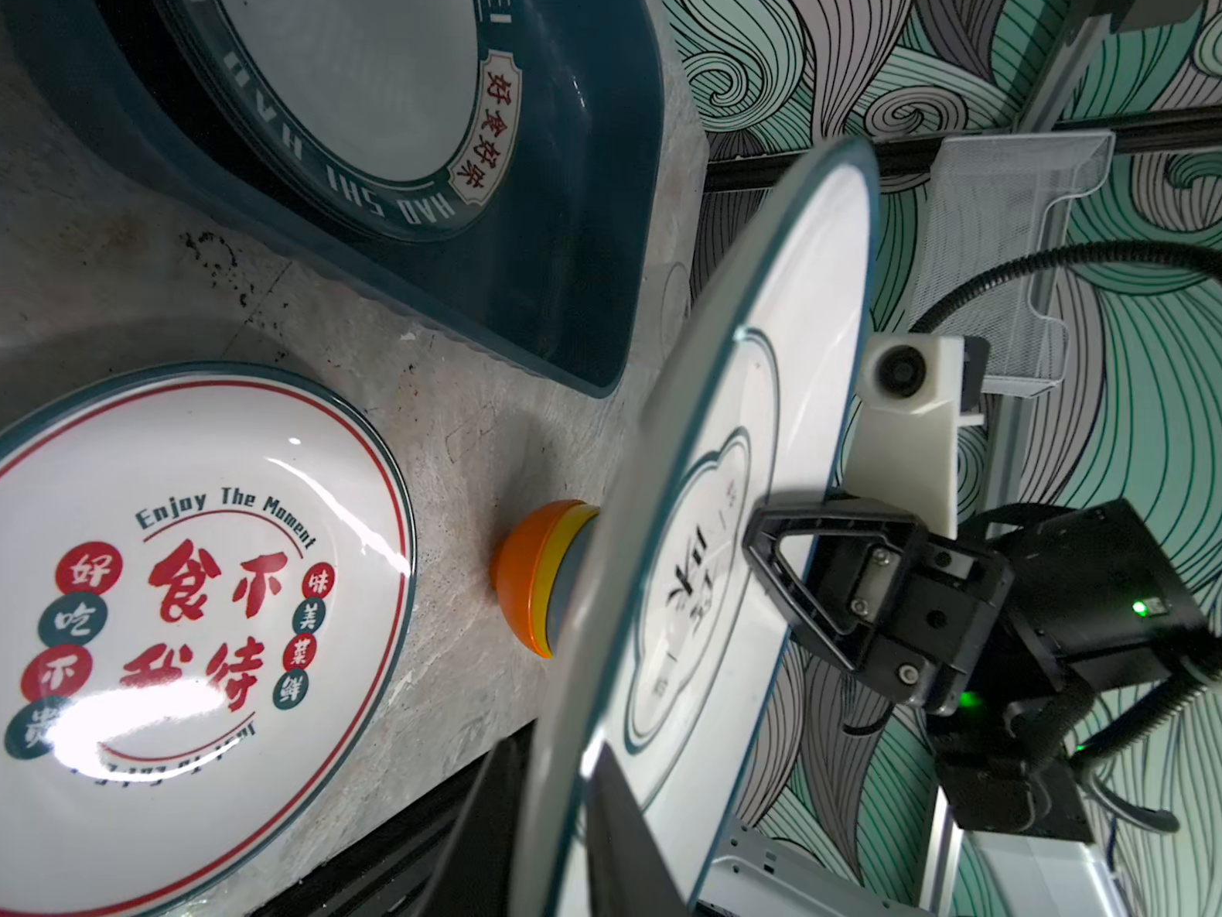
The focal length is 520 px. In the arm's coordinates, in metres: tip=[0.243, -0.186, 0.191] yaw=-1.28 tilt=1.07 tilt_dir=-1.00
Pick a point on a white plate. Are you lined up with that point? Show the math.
White plate: pixel (116, 648)
Going straight down, the gripper lands at: (91, 566)
Gap right in the image ≈ 0.003 m
Gap up in the image ≈ -0.030 m
Image right, in the arm's axes = (cos(yaw), sin(yaw)) = (cos(-1.28), sin(-1.28)) = (0.287, -0.958)
Image up, in the arm's axes = (-sin(yaw), cos(yaw)) = (0.958, 0.287)
Move = gap right × image right + gap up × image up = 0.003 × (0.287, -0.958) + (-0.030) × (0.958, 0.287) = (-0.028, -0.011) m
New position = tip + move = (0.243, -0.186) + (-0.028, -0.011) = (0.215, -0.197) m
Distance to move = √((-0.028)² + (-0.011)²) = 0.030 m
Lined up (within 0.02 m)? 0.030 ≥ 0.02, so no
